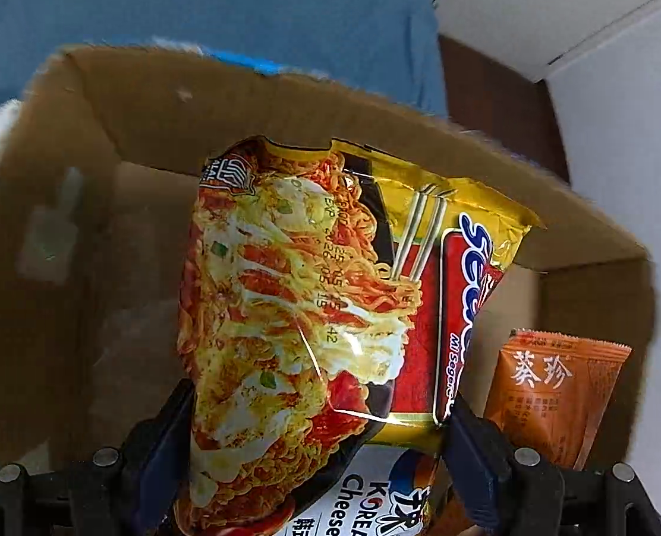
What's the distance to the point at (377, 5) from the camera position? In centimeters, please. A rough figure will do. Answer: approx. 79 cm
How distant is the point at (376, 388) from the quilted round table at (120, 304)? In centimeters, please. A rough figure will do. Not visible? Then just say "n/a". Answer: n/a
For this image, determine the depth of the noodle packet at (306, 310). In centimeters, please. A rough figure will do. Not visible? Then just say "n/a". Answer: approx. 10 cm
